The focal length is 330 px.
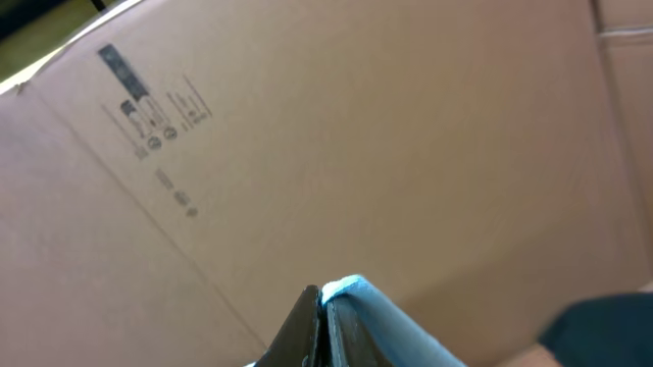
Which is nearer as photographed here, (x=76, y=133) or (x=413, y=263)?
(x=76, y=133)

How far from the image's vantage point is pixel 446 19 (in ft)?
1.359

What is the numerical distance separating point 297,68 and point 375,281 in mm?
342

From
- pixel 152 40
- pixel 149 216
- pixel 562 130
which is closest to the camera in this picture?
pixel 152 40

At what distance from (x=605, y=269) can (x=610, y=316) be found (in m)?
0.080

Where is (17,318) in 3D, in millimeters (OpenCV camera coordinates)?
(-433, 194, 466)

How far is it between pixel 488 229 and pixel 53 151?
61.6 cm

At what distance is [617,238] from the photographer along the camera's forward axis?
0.562 meters

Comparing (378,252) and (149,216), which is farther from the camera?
(378,252)

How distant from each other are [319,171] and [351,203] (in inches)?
2.64

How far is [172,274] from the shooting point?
18.70 inches

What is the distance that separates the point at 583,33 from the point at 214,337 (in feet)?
2.272

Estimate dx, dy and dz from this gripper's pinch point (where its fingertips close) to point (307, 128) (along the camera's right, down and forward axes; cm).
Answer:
(-2.1, -10.5, 34.0)

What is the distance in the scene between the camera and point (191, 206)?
44.7 cm

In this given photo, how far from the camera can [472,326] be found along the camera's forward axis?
1.940 feet

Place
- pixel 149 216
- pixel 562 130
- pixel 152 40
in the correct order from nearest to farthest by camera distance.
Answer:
1. pixel 152 40
2. pixel 149 216
3. pixel 562 130

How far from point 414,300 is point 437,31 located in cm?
41.2

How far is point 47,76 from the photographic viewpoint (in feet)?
1.238

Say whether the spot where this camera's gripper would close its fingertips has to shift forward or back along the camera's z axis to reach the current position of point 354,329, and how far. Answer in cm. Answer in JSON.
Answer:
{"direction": "back", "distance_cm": 2.9}

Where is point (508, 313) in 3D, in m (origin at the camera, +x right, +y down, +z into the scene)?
(0.333, 0.237, 0.591)

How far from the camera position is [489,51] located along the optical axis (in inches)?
17.07

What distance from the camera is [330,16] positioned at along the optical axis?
1.296ft

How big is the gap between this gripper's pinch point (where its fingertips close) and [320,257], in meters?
0.411

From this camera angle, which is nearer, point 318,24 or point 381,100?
point 318,24

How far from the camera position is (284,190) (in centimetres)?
45.7

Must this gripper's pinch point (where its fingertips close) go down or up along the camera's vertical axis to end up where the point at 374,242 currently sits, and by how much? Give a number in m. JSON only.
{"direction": "down", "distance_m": 0.056}

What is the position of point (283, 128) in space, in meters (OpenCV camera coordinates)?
(-0.052, -0.069, 0.430)
